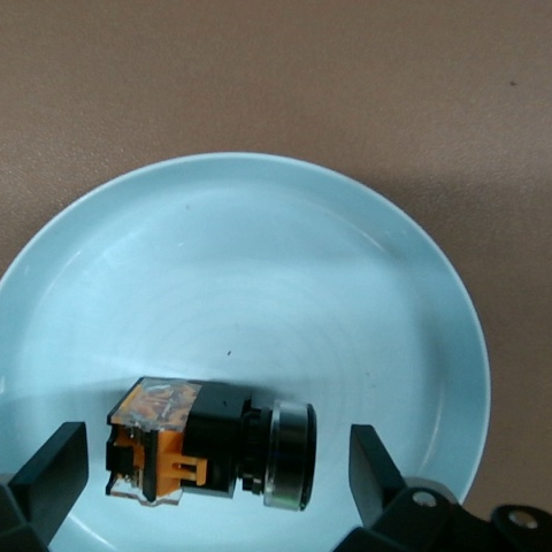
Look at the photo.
In the tool frame, the orange switch seen at 207,444 is offset from the fingertips by 0.2 cm to the left, 1.3 cm up and 2.3 cm back.
In the wrist camera frame, the gripper points at the light blue plate seen at 219,265 by going up.
In the gripper's forward direction, the gap from the tips to the light blue plate seen at 219,265 measures 0.6 cm.
